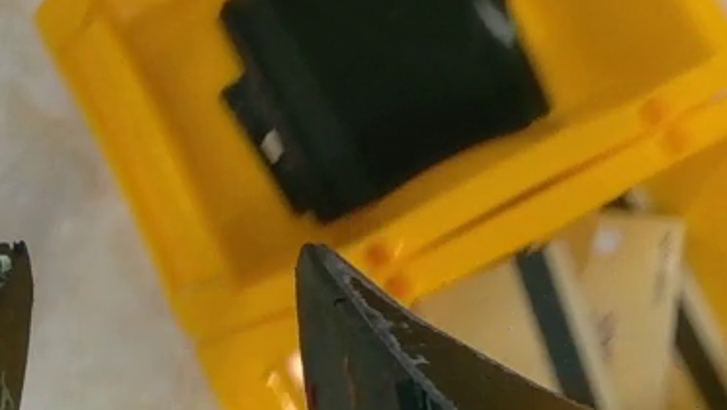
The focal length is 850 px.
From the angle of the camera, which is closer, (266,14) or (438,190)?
(438,190)

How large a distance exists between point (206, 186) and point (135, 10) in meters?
0.07

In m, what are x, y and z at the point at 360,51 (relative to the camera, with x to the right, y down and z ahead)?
(-0.002, -0.055, 0.306)

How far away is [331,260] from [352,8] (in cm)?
19.0

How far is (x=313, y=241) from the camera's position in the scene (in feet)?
1.00

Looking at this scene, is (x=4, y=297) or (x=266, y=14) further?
(x=266, y=14)

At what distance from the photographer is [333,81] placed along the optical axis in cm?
30.3

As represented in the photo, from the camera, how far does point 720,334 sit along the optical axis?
12.98 inches

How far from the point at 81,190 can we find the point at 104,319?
4.7 centimetres

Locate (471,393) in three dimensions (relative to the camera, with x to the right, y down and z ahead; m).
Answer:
(0.010, 0.018, 0.089)

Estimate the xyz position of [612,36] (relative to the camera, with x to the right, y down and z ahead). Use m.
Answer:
(0.080, -0.056, 0.298)

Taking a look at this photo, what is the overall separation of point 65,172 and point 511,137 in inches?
6.19

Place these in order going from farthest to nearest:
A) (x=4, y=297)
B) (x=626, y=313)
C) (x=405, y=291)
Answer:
(x=626, y=313)
(x=405, y=291)
(x=4, y=297)

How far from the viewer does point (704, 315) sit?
0.33 metres

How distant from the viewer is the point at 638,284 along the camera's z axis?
31.6 cm

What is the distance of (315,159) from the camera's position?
30.1cm

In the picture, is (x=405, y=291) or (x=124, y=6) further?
(x=124, y=6)

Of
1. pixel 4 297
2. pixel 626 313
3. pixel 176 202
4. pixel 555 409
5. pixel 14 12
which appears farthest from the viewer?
pixel 626 313

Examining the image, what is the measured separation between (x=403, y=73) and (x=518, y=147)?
6.2 cm

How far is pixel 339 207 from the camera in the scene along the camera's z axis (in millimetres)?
304

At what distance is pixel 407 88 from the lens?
30.9cm

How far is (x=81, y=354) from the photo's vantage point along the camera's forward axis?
288 millimetres

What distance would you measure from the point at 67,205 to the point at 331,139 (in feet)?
0.32
